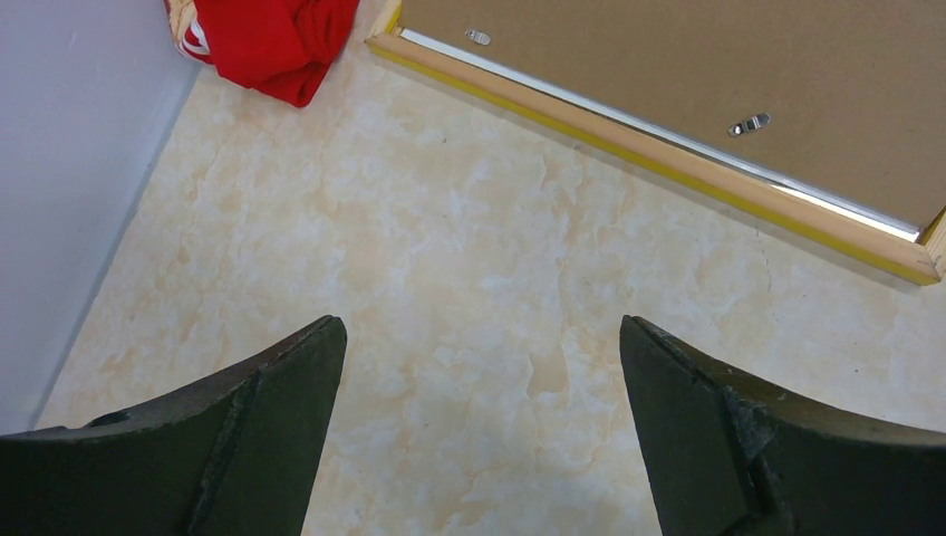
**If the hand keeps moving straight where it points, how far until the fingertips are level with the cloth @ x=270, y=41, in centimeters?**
31.8cm

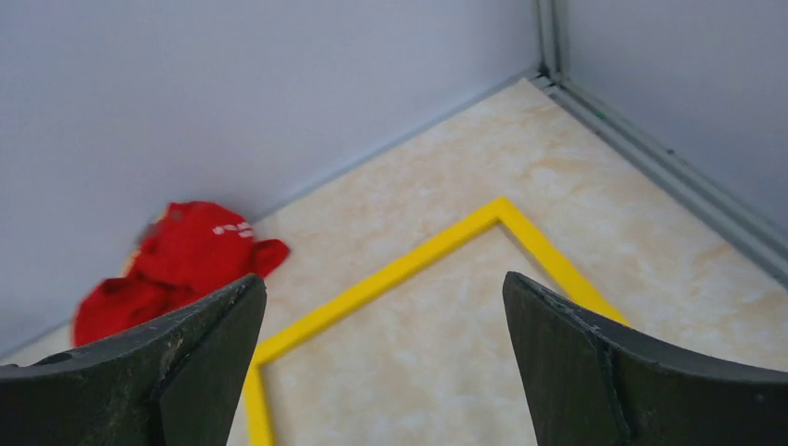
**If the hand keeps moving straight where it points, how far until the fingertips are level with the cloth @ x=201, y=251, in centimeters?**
20.6cm

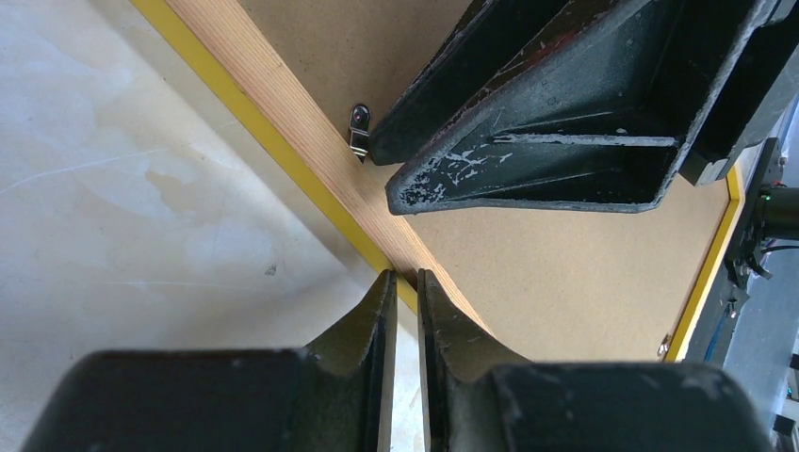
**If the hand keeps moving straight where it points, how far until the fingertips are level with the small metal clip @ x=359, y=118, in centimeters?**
3.7cm

